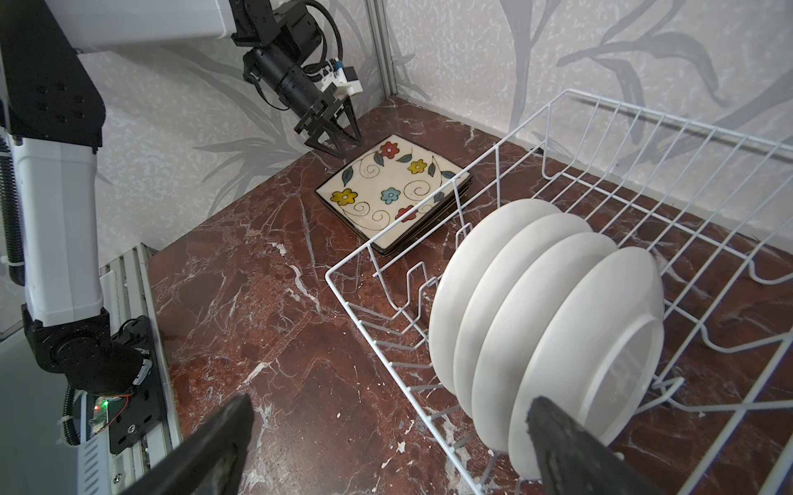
The round white plate at (546, 282) — how far ahead of the fingertips along the approach axis? Report lengths in millimeters. -> 100 mm
What lateral offset separates the round white plate at (546, 282) from the gripper's fingertips? Report lengths in millimeters. -> Right 114 mm
